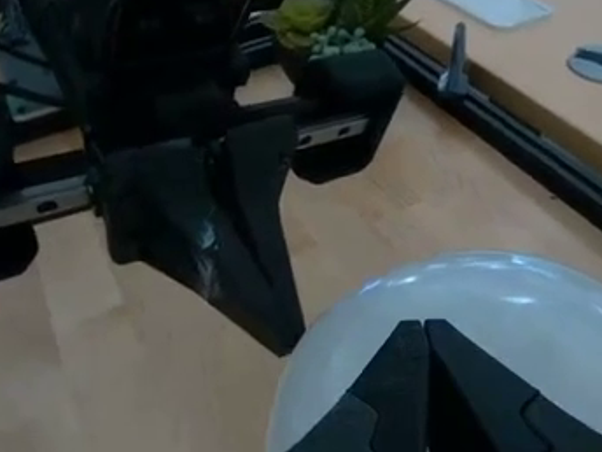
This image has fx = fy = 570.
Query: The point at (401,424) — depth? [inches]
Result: 2.5 inches
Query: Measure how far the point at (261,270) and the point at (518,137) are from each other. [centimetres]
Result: 30.4 centimetres
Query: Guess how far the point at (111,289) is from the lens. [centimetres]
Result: 38.3 centimetres
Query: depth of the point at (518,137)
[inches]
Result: 16.8 inches
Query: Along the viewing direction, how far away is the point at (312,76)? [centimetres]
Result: 24.1 centimetres
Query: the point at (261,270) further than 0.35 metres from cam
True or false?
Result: false
